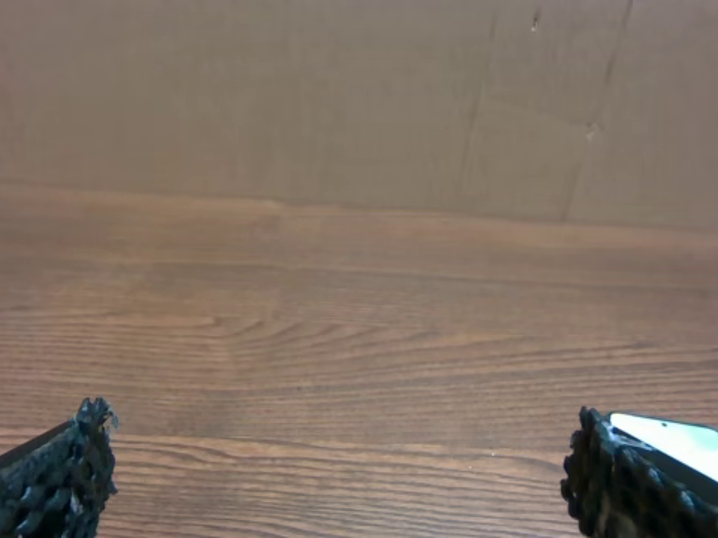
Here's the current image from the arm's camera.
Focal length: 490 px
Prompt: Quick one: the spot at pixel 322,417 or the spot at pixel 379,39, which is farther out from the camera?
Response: spot at pixel 379,39

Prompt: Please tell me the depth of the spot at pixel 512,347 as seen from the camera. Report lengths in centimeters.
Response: 39.9

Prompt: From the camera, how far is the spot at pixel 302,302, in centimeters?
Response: 42.8

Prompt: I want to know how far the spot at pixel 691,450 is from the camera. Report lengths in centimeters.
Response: 30.9

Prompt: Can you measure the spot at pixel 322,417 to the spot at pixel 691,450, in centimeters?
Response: 23.5

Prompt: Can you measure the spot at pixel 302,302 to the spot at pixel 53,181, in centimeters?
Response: 39.9

